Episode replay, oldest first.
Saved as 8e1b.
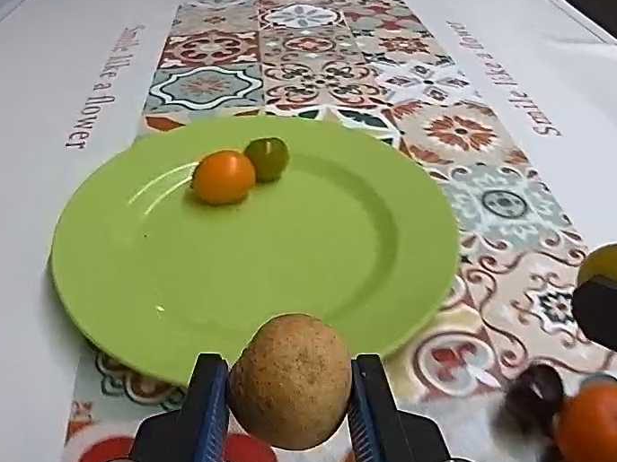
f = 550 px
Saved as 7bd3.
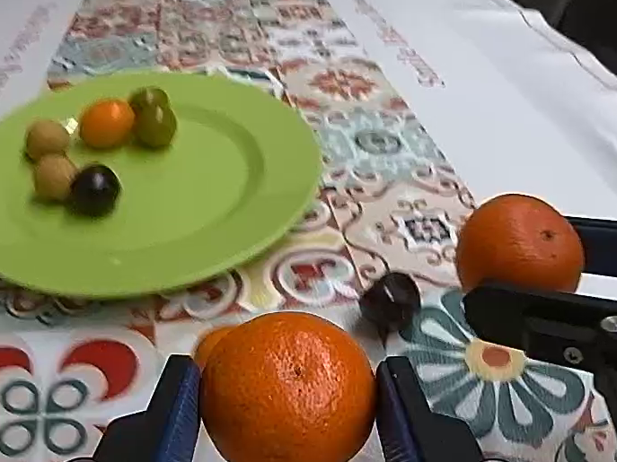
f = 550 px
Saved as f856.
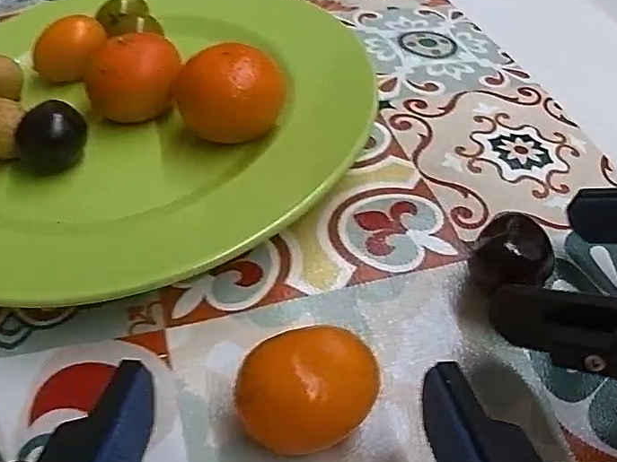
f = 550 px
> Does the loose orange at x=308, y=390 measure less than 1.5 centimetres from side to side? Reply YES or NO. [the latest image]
NO
